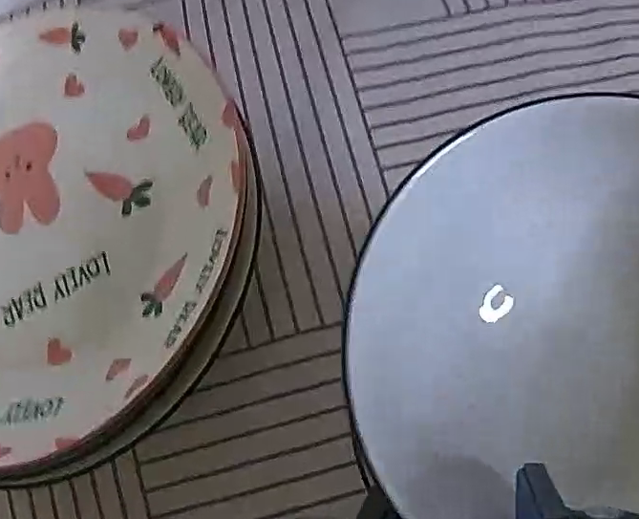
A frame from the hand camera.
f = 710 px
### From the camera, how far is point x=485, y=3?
About 334 millimetres

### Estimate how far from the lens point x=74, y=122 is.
About 296 millimetres

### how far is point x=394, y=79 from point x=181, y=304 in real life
About 147 millimetres

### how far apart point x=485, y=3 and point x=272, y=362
About 208 millimetres

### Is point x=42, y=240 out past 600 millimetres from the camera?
Nope

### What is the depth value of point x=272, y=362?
About 258 millimetres

